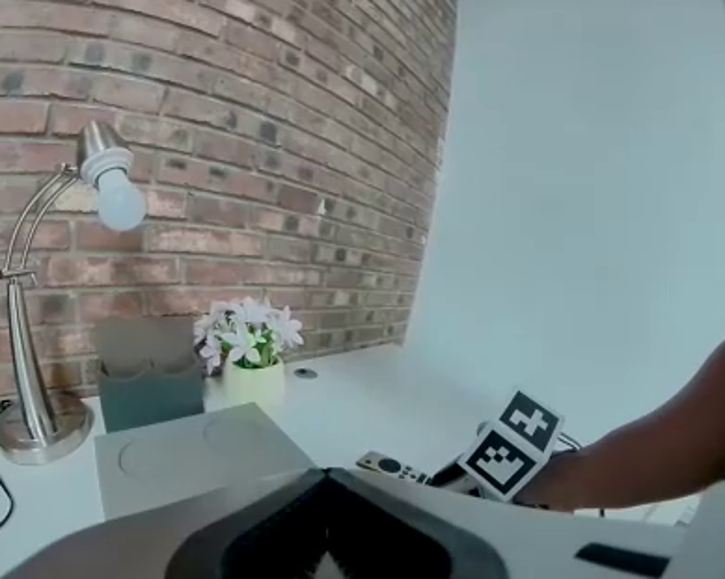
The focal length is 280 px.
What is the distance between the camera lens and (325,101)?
0.62m

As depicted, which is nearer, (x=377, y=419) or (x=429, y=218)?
(x=377, y=419)

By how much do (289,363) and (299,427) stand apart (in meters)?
0.27

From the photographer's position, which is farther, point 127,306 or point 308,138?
point 308,138

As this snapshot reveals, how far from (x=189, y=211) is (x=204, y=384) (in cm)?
34.2

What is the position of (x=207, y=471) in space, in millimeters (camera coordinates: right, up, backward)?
(-170, -202, -242)

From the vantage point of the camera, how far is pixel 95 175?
8.02 inches

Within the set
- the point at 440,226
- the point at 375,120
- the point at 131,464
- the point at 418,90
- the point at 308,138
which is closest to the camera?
the point at 131,464

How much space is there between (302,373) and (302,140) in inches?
21.45

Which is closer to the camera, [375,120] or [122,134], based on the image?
[122,134]

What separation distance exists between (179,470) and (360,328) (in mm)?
703

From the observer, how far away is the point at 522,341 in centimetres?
89.1

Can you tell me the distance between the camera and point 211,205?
0.48m

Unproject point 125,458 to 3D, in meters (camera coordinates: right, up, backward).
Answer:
(-0.266, -0.186, -0.214)

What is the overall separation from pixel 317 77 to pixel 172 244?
498 millimetres

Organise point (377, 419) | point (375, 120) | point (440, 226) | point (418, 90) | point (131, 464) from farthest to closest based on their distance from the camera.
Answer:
point (440, 226)
point (418, 90)
point (375, 120)
point (377, 419)
point (131, 464)

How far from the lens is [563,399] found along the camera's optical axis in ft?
2.62

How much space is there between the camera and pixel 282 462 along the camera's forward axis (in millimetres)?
291

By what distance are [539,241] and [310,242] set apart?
73.1cm

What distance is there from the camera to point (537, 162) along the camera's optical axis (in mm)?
871

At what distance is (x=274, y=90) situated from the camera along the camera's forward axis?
1.697 ft

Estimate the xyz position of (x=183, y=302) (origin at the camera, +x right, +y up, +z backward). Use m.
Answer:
(-0.335, -0.016, -0.466)

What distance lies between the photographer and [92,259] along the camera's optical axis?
332 millimetres
